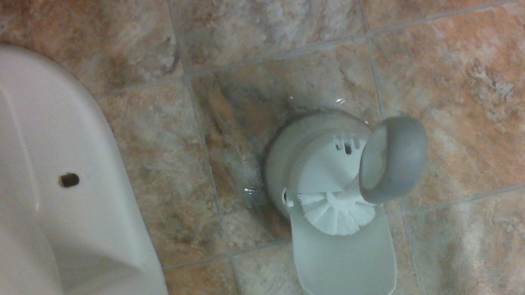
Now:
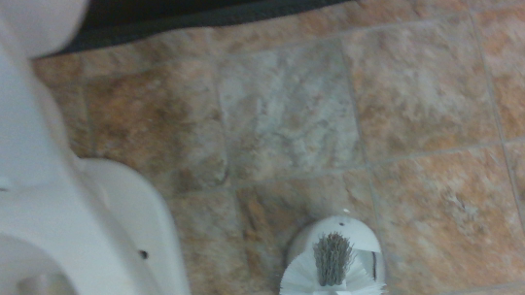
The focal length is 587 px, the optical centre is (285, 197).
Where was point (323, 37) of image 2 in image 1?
out of view
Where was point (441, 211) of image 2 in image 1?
[466, 92]
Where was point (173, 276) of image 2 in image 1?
[121, 202]
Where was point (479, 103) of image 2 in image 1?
out of view
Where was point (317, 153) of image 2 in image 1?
[300, 22]
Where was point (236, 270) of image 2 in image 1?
[200, 187]
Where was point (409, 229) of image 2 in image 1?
[423, 120]
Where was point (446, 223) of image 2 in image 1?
[471, 109]
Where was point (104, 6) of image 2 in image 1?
out of view
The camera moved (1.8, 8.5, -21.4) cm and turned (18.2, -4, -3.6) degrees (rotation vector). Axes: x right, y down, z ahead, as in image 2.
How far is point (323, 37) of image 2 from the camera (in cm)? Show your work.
In image 1: out of view, so can't triangulate
Estimated depth ≈ 90.3 cm
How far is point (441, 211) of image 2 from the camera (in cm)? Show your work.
In image 1: (466, 92)
Lens distortion: small
With the camera's turn undone = (466, 92) rotated by (-18.2, 4, 3.6) degrees = (512, 293)
Disparity in y = 293 − 211 = 82 px
Pixels from centre = 293 − 197 = 96 px
Depth = (focal length × move down − pixels from centre × move ahead) ÷ disparity = (587 × 8.5 − 96 × (-21.4)) ÷ 82 = (4989.5 − (-2054.4)) ÷ 82 = 7043.9 ÷ 82 = 85.9 cm
